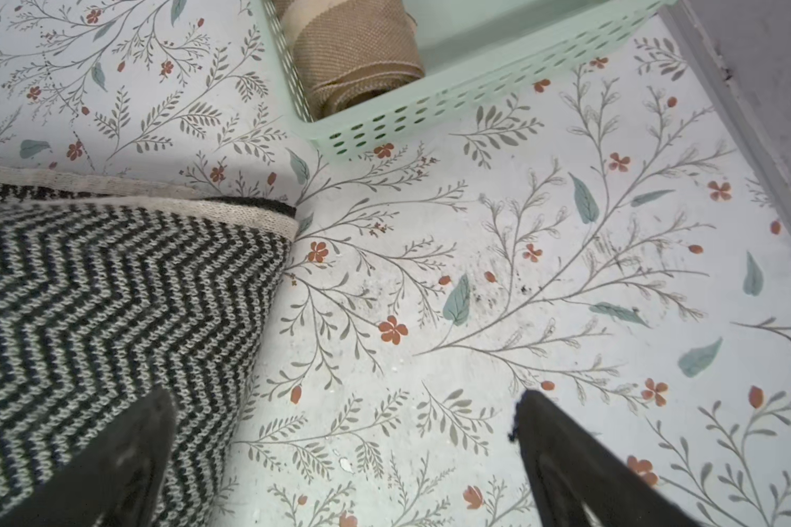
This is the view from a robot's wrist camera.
required lateral move for the mint-green basket seen at [469, 101]:
right
end effector tip to the rolled brown-and-beige cloth seen at [337, 13] distance:
217mm
end effector to the mint-green basket seen at [469, 101] axial:
198mm
the mint-green basket seen at [469, 101] height off gripper centerline, wrist view:
up 42mm
